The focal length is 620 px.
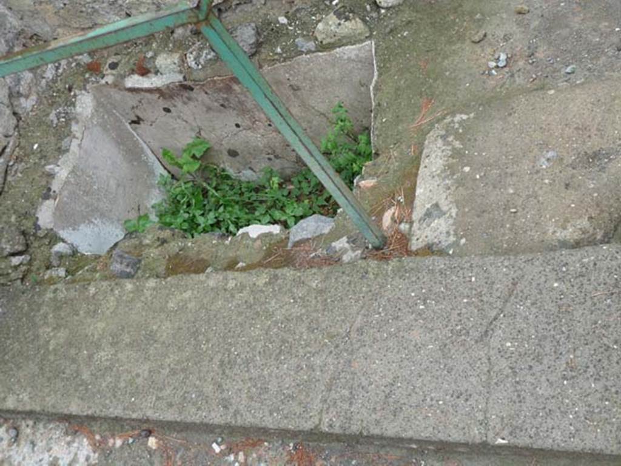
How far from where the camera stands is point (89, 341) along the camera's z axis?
6.50ft

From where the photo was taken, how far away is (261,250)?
214cm

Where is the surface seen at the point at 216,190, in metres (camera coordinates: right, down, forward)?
(-0.49, -0.22, 3.26)

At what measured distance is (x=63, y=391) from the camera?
6.26 feet

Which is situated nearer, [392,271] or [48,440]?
[392,271]

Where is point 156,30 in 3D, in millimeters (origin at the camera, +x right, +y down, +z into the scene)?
(-318, -419, 1281)

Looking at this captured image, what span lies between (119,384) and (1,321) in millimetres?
632

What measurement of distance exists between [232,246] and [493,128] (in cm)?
97

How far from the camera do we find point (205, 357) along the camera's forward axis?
176 centimetres

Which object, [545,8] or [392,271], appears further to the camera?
[545,8]

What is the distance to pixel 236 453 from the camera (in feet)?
5.60

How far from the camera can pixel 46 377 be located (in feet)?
6.44

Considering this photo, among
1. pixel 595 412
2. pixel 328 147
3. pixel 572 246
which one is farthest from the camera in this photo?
pixel 328 147

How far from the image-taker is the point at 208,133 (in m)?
3.12

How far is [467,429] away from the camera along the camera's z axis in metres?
1.37

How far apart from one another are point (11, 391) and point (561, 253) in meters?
1.70

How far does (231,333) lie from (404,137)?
0.94m

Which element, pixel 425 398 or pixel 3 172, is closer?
pixel 425 398

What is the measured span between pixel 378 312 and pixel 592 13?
4.47ft

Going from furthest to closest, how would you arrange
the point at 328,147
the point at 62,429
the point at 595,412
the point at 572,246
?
the point at 328,147 → the point at 62,429 → the point at 572,246 → the point at 595,412

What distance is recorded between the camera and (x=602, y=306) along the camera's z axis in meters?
1.38

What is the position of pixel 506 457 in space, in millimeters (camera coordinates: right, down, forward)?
(446, 512, 1416)

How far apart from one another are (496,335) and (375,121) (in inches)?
43.9
